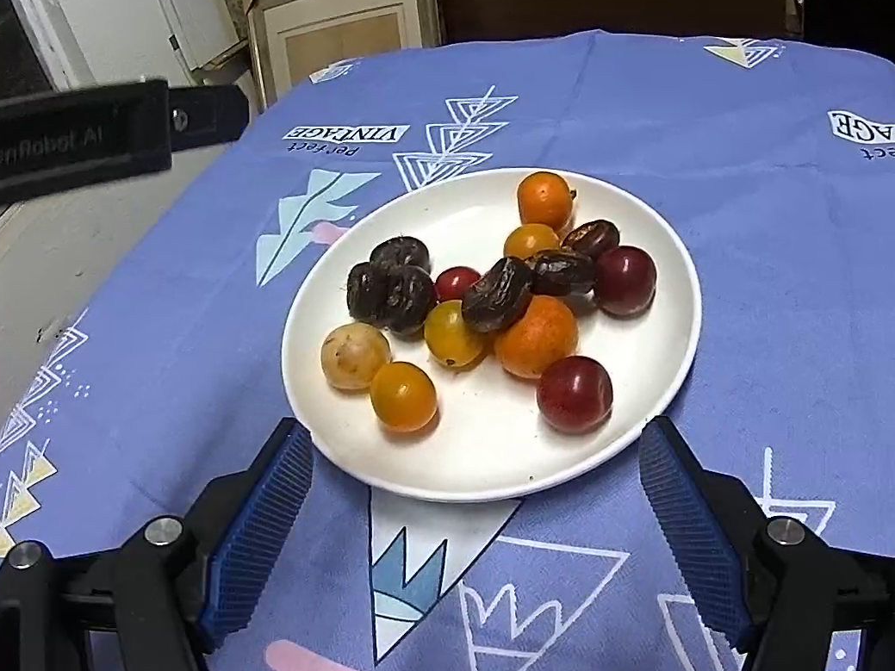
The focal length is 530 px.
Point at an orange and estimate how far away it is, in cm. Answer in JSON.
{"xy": [543, 335], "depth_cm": 27.4}
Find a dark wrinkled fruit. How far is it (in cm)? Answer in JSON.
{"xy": [500, 295], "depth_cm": 27.9}
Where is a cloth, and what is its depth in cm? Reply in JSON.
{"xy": [429, 661], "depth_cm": 20.3}
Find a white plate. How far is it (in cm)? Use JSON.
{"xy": [486, 447], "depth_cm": 27.4}
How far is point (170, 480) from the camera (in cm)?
30.1
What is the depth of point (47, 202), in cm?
98.7
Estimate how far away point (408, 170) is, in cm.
49.7
